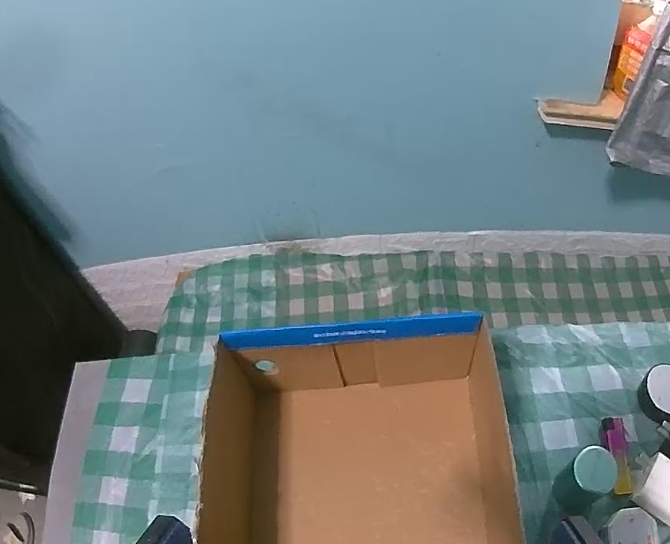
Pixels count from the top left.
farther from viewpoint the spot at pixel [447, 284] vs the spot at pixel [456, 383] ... spot at pixel [447, 284]
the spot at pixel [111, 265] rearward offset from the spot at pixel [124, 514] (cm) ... 66.4
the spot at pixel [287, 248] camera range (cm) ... 104.1
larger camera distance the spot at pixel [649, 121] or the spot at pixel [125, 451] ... spot at pixel [649, 121]
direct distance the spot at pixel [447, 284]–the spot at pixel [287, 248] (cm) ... 34.6
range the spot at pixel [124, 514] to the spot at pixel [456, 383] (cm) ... 36.9
